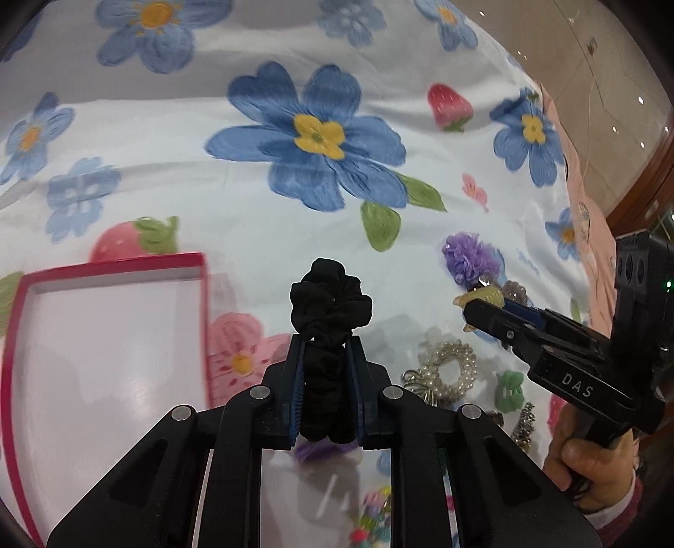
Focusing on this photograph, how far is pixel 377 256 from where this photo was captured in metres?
0.249

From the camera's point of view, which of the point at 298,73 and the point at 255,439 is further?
the point at 298,73

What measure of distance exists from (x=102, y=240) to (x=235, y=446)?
22.9 cm

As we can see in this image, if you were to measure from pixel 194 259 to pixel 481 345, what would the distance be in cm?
27.9

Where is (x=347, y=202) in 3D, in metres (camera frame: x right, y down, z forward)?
(0.025, -0.082, 0.274)

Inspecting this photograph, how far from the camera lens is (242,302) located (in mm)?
190

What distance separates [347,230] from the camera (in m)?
0.250

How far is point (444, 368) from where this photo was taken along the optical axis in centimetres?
20.3

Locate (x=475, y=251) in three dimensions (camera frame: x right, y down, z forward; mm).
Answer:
(182, -31, 275)

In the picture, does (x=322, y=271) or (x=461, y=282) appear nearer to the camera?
(x=322, y=271)

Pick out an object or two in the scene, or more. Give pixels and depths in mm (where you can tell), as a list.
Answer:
- black scrunchie (331, 304): 121 mm
- pearl bead scrunchie (453, 371): 203 mm
- small green clip (510, 389): 197 mm
- red-rimmed open box (105, 350)

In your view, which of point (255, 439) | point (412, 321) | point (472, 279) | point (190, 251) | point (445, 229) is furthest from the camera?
point (445, 229)

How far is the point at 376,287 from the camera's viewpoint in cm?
23.0

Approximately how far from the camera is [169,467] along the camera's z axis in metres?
0.043

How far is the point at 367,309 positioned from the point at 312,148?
259mm

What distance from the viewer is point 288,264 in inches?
8.43

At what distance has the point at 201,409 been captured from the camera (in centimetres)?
14.1

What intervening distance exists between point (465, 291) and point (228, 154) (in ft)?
1.030
